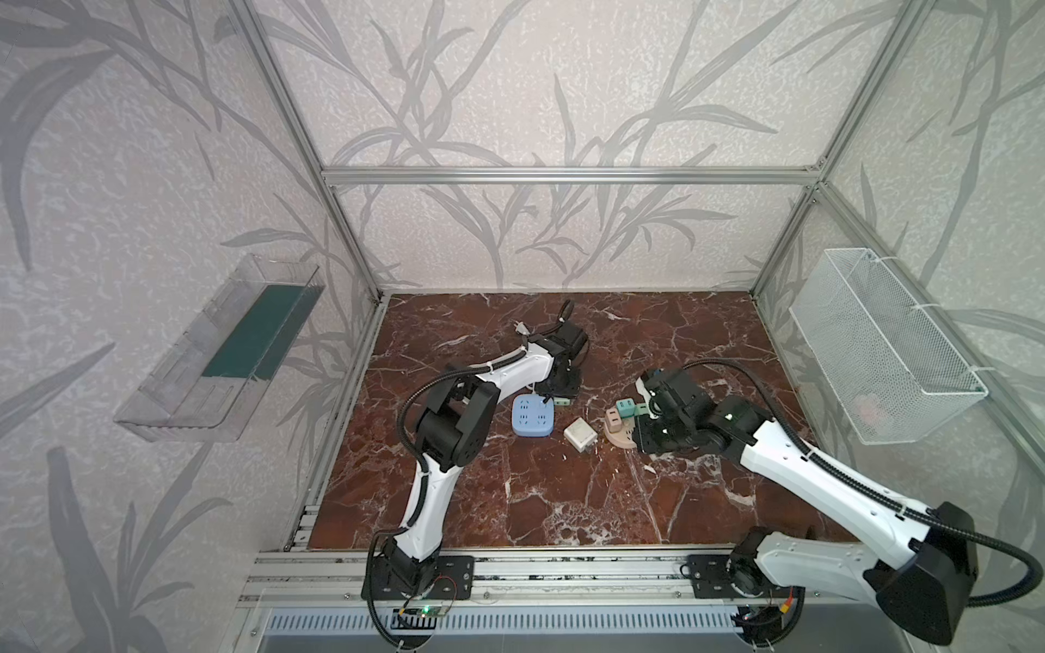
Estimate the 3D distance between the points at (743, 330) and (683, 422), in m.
0.685
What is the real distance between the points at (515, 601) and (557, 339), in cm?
49.2
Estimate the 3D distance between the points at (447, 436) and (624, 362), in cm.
62.8
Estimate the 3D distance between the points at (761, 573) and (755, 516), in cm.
20.8
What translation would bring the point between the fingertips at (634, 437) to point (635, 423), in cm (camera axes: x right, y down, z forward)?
-1.6, -5.0, -9.1
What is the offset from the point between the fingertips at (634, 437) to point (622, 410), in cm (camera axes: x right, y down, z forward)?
-0.2, -2.9, 12.0
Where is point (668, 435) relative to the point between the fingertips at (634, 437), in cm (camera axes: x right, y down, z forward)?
2.6, -4.0, -13.6
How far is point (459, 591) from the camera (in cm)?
73.4
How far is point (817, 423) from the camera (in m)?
1.012
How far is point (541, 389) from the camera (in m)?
0.912
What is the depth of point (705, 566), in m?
0.762
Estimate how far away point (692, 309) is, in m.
1.206
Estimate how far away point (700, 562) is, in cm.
76.8
